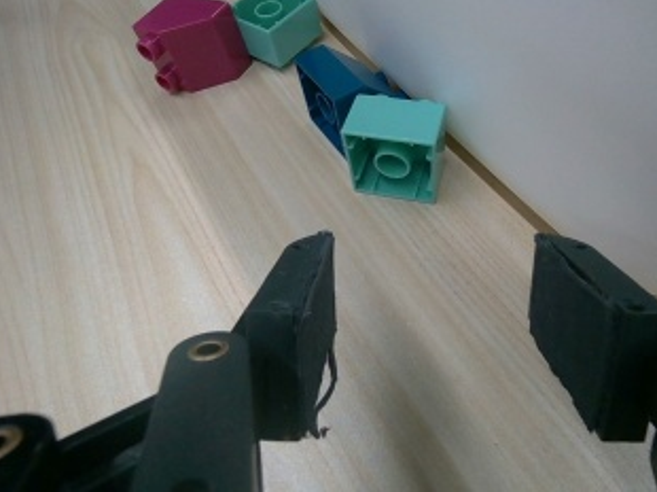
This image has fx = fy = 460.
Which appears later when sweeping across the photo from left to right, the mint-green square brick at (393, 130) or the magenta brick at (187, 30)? the mint-green square brick
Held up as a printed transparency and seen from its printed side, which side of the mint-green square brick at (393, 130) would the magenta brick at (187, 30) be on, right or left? left
